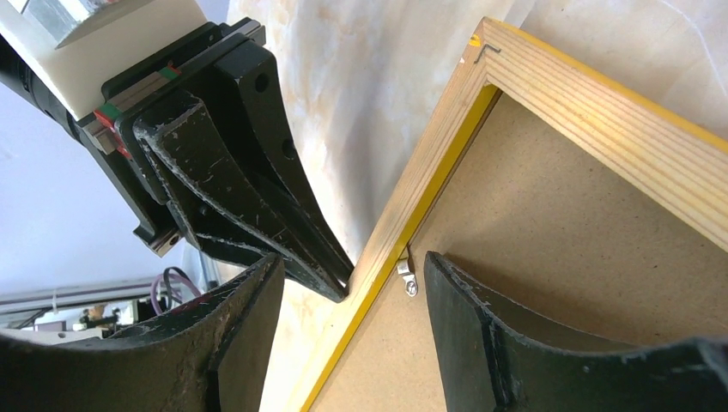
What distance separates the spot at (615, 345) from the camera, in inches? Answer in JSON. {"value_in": 2.5}
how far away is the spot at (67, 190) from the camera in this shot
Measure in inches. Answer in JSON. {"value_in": 22.4}
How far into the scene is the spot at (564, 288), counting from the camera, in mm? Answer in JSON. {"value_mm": 111}
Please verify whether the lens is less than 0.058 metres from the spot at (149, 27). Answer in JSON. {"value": false}
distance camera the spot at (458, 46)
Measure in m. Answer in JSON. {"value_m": 0.149}
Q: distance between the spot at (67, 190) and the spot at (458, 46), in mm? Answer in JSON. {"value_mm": 653}
